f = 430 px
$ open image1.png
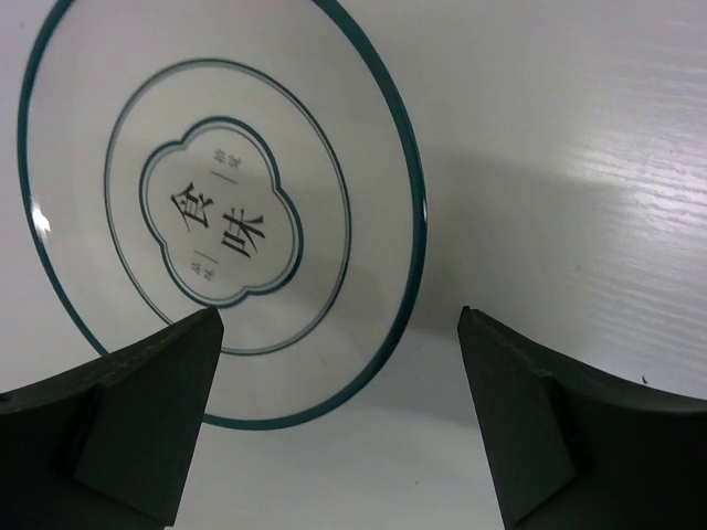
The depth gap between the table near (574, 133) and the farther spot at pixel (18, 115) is 3 inches.
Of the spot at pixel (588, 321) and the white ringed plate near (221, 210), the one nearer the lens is the spot at pixel (588, 321).
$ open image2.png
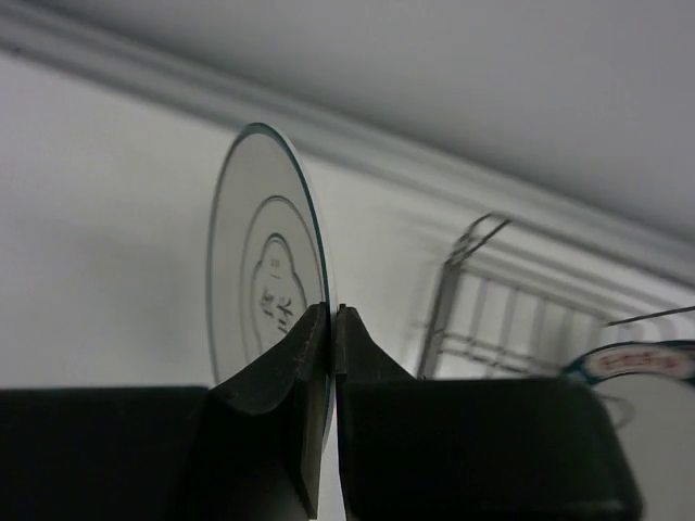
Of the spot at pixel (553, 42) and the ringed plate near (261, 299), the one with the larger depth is the spot at pixel (553, 42).
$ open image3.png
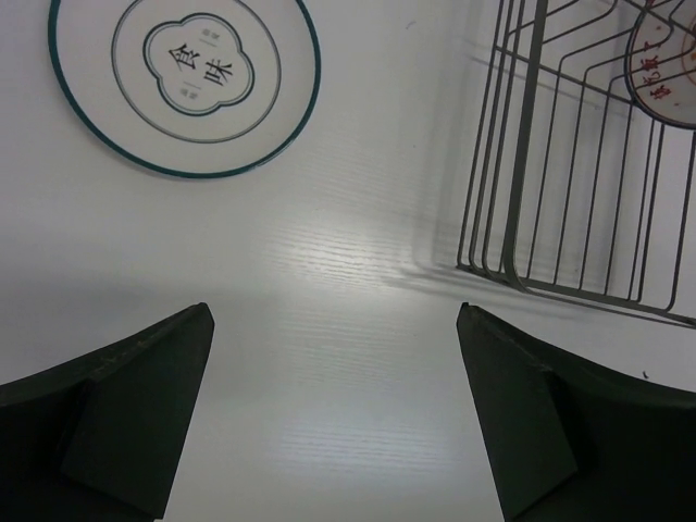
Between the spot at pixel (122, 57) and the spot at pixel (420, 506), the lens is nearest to the spot at pixel (122, 57).
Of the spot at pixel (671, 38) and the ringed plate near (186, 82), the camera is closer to the ringed plate near (186, 82).
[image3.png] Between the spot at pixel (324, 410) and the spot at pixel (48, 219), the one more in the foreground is the spot at pixel (48, 219).
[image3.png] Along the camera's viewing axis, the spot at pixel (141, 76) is 12 inches out.
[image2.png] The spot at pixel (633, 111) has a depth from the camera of 13 inches.
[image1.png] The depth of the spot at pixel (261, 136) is 6 inches.
